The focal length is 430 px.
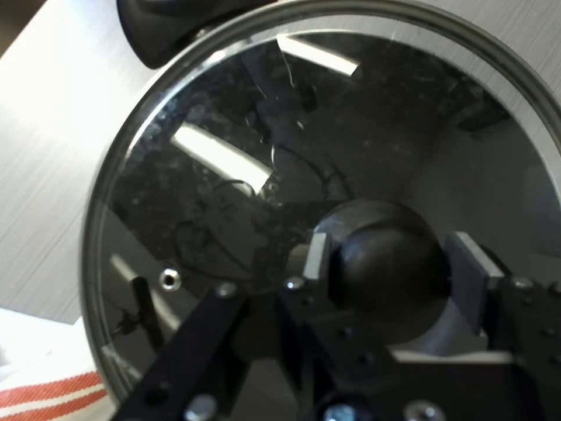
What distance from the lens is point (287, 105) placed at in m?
0.200

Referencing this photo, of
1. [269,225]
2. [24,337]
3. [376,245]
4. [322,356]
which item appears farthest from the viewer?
[24,337]

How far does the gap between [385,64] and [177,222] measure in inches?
4.82

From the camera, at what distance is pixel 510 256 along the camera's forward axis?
0.669 ft

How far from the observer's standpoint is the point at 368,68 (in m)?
0.200

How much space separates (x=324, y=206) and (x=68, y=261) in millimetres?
212

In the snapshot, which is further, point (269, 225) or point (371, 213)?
point (269, 225)

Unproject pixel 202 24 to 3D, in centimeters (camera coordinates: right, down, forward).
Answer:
(-3.9, -9.3, 21.8)

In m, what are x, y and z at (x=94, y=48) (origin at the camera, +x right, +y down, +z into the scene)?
(-0.136, -0.119, 0.325)

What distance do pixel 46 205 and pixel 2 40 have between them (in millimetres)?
1026

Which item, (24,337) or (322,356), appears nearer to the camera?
(322,356)

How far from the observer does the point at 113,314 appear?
0.658ft

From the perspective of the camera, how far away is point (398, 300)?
0.496 ft

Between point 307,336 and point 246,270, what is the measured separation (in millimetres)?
103

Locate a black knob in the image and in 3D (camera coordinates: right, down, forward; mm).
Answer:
[391, 275], at (40, 23, 150)

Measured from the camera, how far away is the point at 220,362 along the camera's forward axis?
10.0 cm

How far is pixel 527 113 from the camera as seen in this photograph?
0.660 ft

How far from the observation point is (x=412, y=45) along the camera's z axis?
0.200 m
